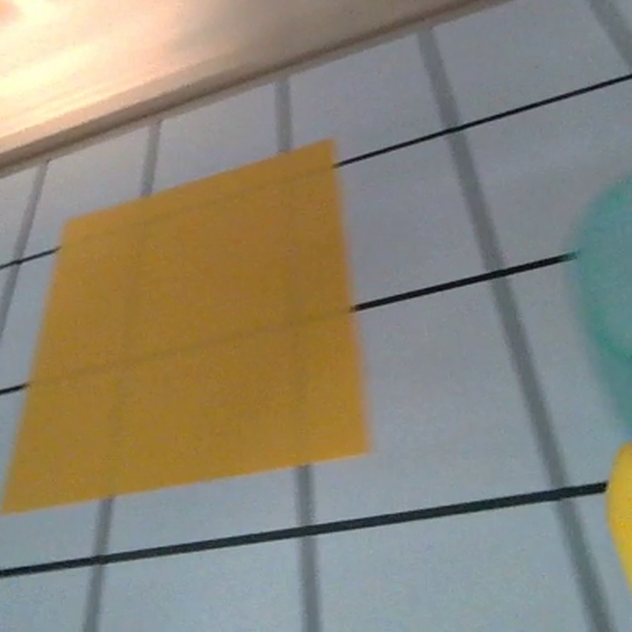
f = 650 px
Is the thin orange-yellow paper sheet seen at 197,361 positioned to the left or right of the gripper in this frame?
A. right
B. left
B.
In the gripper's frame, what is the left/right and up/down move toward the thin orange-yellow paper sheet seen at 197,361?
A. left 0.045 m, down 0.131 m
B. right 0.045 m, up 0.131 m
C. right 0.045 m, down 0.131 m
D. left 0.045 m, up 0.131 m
A.
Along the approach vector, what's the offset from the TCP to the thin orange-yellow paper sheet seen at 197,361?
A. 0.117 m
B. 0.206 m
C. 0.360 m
B.
